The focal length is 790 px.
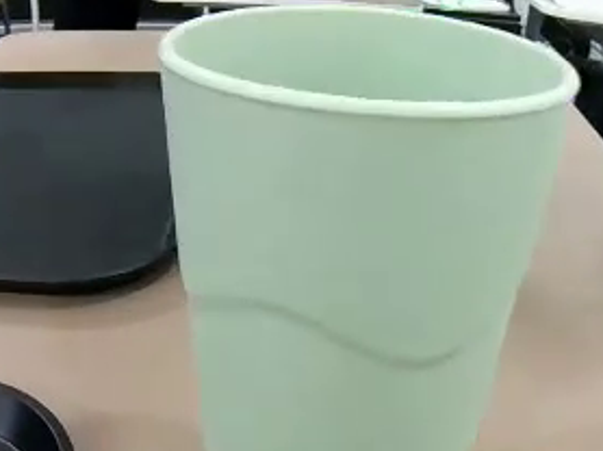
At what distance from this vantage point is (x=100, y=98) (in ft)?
2.051

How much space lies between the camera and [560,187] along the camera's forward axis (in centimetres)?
51.8

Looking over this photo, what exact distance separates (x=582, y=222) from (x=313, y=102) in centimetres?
38.3

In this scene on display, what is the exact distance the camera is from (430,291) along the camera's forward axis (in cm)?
14.5

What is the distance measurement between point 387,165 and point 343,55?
0.271ft

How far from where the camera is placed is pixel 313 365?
15.3cm

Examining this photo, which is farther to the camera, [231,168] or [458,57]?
[458,57]

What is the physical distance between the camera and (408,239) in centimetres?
13.8

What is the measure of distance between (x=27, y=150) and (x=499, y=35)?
0.411m

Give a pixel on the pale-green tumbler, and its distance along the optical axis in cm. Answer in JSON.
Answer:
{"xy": [367, 291], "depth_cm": 14.3}

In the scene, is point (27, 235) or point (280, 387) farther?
point (27, 235)

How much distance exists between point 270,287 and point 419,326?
0.098ft

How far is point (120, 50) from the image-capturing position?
0.779m

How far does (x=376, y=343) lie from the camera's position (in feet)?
0.491

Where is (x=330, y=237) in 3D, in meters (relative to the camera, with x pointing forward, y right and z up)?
(0.138, 0.005, -0.002)

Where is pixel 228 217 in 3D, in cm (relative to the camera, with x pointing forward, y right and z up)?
(14.6, -1.4, 0.1)

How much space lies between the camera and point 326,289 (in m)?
0.144

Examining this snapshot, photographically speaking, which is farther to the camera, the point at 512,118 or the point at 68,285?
the point at 68,285
